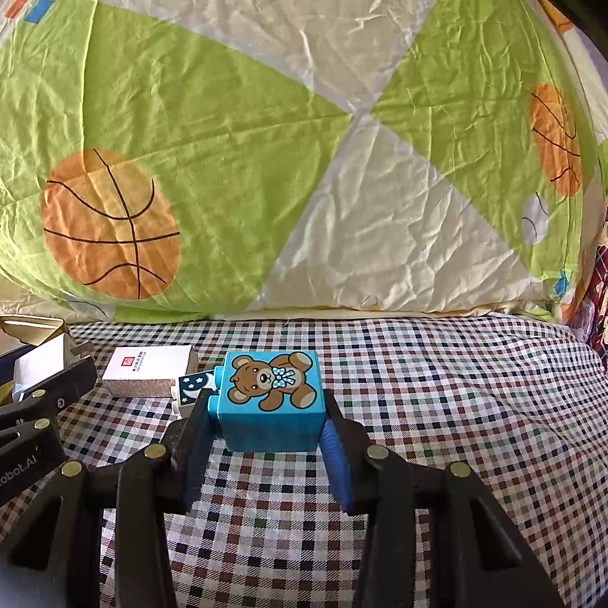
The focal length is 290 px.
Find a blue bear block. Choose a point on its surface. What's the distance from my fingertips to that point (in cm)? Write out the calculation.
Where the fingertips would meet: at (265, 400), depth ≈ 12.9 cm
Blue bear block: at (269, 406), depth ≈ 9.5 cm
Forward = object depth - fingertip depth = 9.5 - 12.9 = -3.4 cm
Right of the fingertips ≈ 0.1 cm
Down from the fingertips ≈ -0.8 cm
Straight-line distance = sqrt(forward^2 + right^2 + down^2) = sqrt((-3.4)^2 + 0.1^2 + (-0.8)^2) = 3.5 cm
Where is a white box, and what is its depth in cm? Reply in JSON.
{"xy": [137, 370], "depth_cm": 21.3}
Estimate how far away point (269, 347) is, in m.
0.27
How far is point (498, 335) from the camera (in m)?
0.24
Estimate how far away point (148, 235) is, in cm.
23.4
